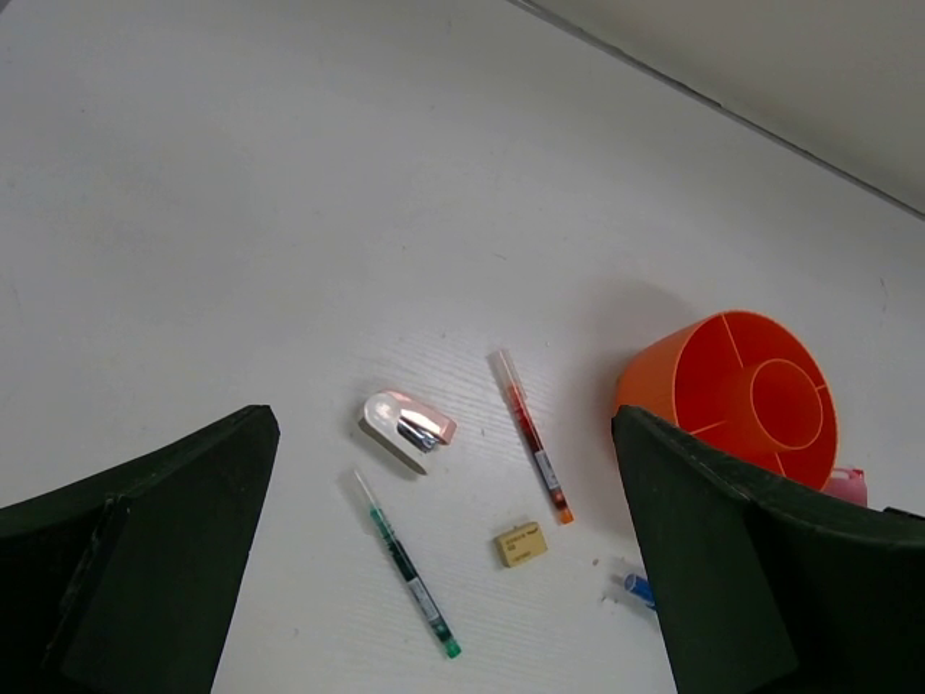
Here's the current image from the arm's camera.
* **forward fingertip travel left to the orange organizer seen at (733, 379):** 6 inches.
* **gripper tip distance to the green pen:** 10 inches.
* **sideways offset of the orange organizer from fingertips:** 8 inches right.
